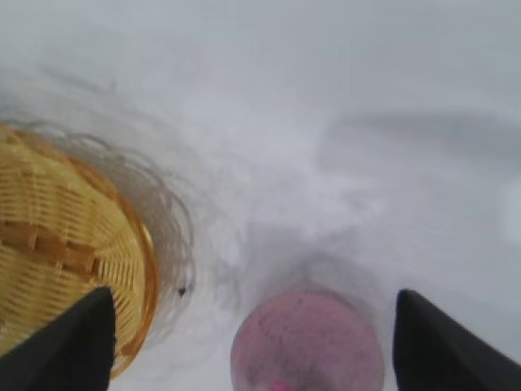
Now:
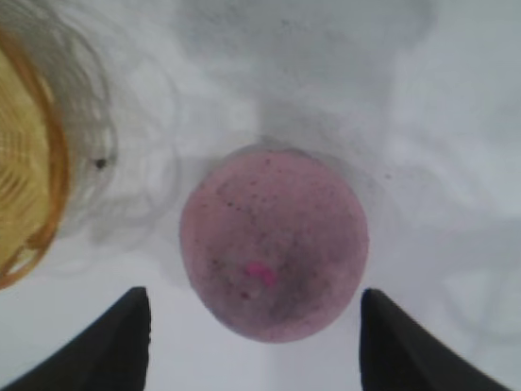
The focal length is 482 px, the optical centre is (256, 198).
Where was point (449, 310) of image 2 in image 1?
out of view
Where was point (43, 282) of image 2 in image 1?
[129, 385]
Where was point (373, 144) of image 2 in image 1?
[395, 291]
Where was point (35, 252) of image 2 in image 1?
[126, 358]
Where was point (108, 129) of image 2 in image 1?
[189, 266]
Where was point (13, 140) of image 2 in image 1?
[123, 270]
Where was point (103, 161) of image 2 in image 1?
[183, 290]
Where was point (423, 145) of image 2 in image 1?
[438, 296]
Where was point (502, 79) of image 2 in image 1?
[504, 245]
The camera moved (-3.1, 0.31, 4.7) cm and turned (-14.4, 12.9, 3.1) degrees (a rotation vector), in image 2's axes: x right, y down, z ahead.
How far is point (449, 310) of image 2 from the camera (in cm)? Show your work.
Same point in image 1: out of view, so can't triangulate
Depth by eye ~ 19.7 cm
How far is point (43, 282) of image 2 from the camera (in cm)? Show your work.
Same point in image 1: (129, 385)
Lens distortion: small
Without the rotation = (129, 385) rotated by (14.4, -12.9, -3.1) degrees = (24, 274)
Parallax in x = 24 - 43 = -19 px
Pixels from centre = 24 - 256 = -232 px
Depth = (focal length * move right - pixels from centre * move ahead) / parallax = (482 * (-3.1) - (-232) * 4.7) / (-19) = (-1494.2 - (-1090.4)) / (-19) = -403.8 / (-19) = 21.3 cm
